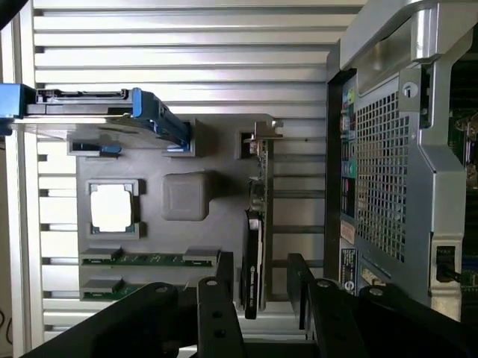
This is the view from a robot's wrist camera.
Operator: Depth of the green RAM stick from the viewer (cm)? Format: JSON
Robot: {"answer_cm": 31.2}
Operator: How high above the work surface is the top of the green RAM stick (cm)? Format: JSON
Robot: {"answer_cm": 2.6}
